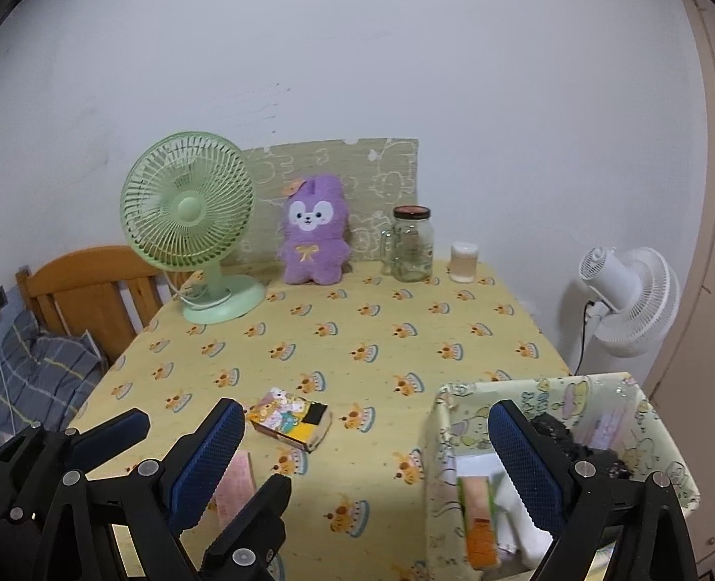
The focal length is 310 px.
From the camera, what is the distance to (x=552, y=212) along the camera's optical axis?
0.644 m

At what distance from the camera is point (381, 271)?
0.663 m

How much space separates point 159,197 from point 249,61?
0.396m

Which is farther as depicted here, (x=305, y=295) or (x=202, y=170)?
(x=305, y=295)

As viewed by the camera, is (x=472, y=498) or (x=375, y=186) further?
(x=375, y=186)

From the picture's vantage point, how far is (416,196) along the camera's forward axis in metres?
0.652

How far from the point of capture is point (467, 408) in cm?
21.8

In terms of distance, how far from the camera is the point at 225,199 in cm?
42.1

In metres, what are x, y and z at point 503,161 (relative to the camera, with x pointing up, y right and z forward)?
(0.297, 0.323, 0.604)

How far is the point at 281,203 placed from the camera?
2.173ft

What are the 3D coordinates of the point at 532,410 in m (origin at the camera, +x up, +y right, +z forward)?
(-0.096, 0.145, 0.214)

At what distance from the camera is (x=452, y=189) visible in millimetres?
641

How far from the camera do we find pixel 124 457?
0.246m

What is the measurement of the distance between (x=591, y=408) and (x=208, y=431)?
0.283m

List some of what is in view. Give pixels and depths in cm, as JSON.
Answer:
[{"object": "soft fabric bin", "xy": [450, 508], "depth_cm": 13.0}]

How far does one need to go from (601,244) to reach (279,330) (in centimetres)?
84.9

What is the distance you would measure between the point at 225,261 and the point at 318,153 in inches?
13.44

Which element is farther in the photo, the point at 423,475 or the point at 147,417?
the point at 423,475
